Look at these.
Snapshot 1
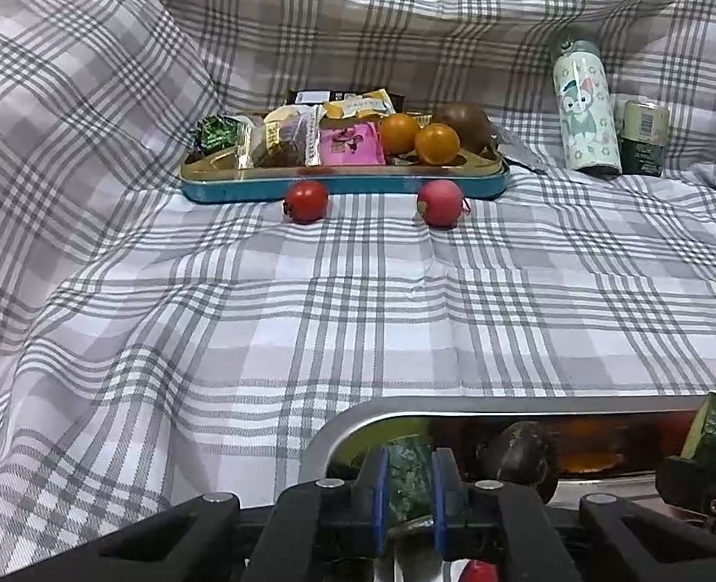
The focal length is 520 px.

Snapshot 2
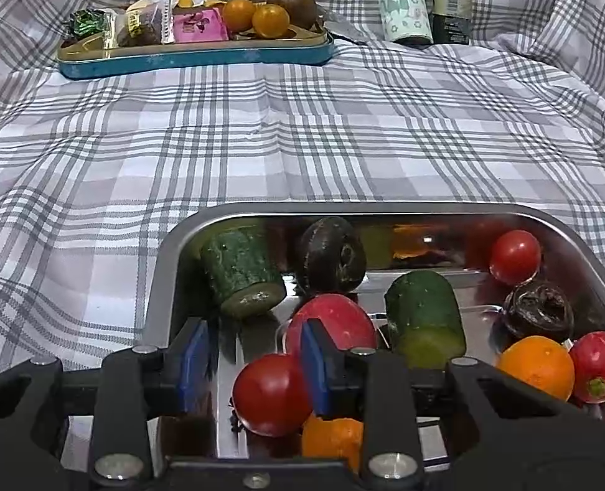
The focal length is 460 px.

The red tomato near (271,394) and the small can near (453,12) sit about 57.6 cm from each other.
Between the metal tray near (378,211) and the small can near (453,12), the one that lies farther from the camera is the small can.
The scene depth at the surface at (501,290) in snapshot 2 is 26.7 cm.
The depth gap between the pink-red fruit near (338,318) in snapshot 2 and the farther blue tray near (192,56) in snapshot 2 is 23.8 cm.
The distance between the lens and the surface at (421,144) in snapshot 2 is 35.4 cm.
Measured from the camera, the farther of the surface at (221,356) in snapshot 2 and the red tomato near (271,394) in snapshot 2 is the surface at (221,356) in snapshot 2.
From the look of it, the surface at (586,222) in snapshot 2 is 30.3 cm from the camera.
